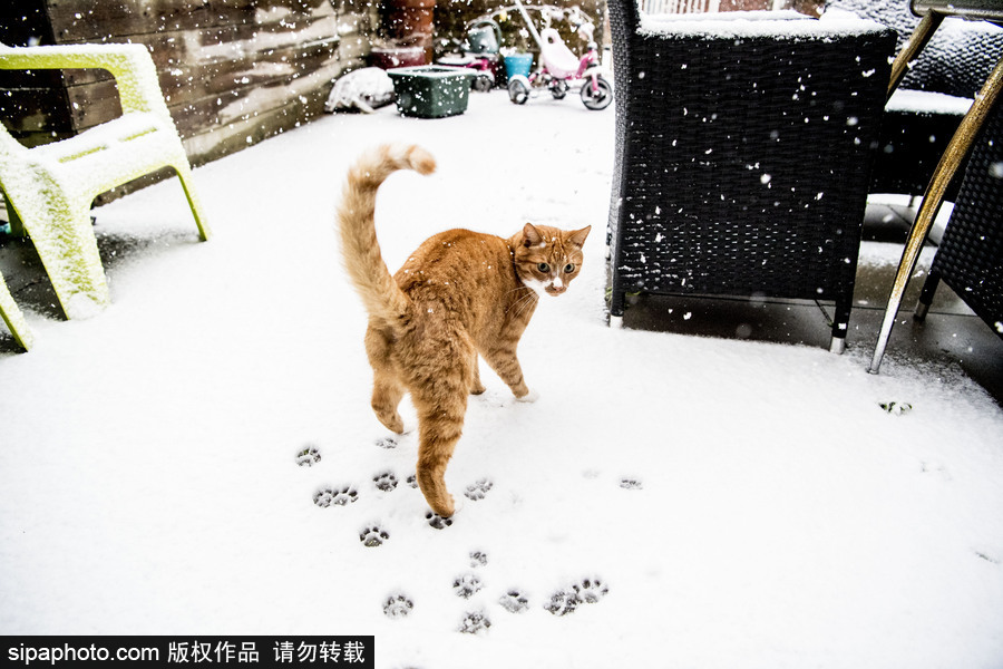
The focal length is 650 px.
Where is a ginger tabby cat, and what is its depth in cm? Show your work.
Pixel: (445, 309)
Opposite edges: (421, 148), (451, 513)
Span in pixels = sqrt((451 - 421)**2 + (513 - 148)**2) = 366 px
True span ~ 56.0 cm
Depth = focal length * true span / span in pixels = 650 * 56.0 / 366 = 99.5 cm
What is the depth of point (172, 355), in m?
1.38
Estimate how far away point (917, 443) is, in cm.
117.5
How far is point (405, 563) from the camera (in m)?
0.95
